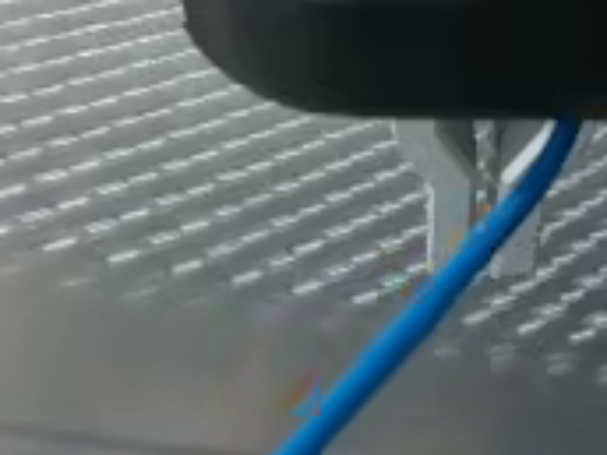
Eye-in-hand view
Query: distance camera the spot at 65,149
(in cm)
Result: Roughly 38.0 centimeters
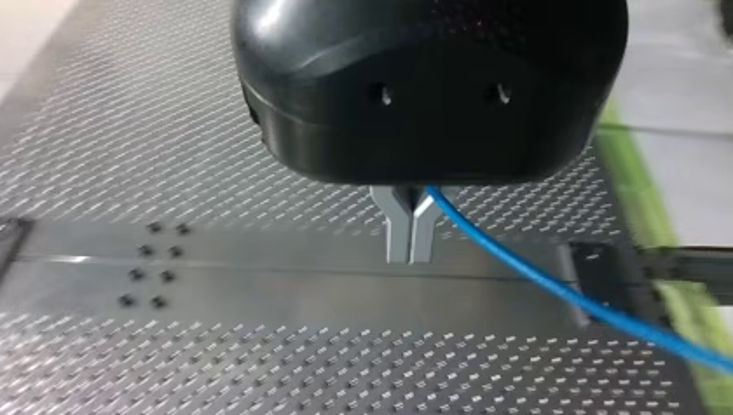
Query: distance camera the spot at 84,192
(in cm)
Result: Roughly 59.9 centimeters
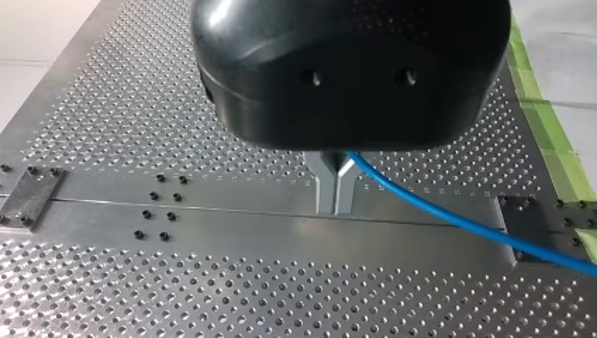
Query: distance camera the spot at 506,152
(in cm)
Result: Roughly 62.2 centimeters
